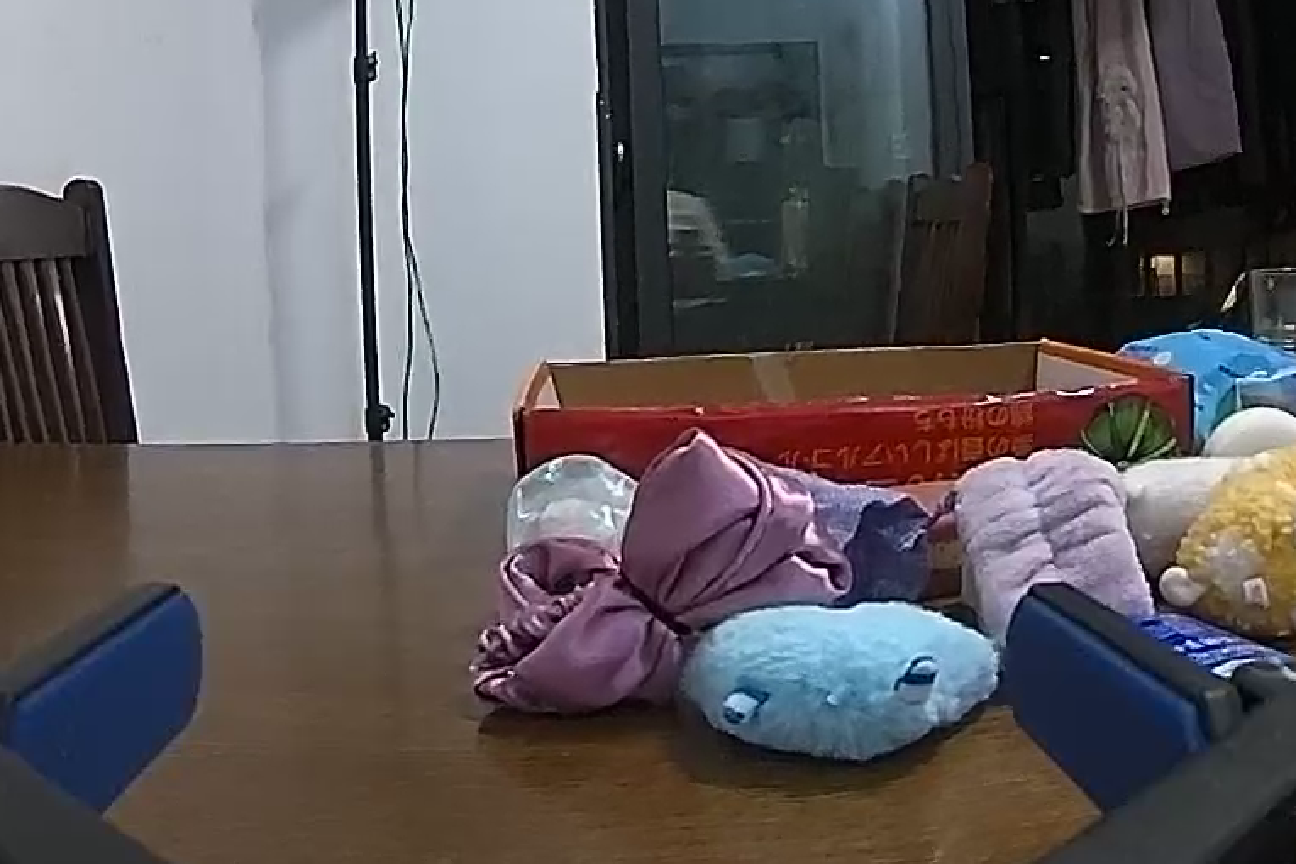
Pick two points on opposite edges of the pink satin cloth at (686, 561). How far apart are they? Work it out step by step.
Actual span ≈ 12.2 cm
Edge pixels: (473, 686), (807, 492)
Span in the image = √((807 − 473)² + (686 − 492)²) = 386 px
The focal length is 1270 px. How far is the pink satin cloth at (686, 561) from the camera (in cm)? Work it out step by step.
Distance from the camera = focal length × actual span / span in the image = 1270 × 12.2 / 386 = 40.1 cm
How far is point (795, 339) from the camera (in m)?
2.376
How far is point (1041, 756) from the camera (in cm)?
32.4
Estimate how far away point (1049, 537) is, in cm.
39.4
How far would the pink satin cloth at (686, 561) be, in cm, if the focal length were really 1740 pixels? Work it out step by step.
Distance from the camera = focal length × actual span / span in the image = 1740 × 12.2 / 386 = 55.0 cm
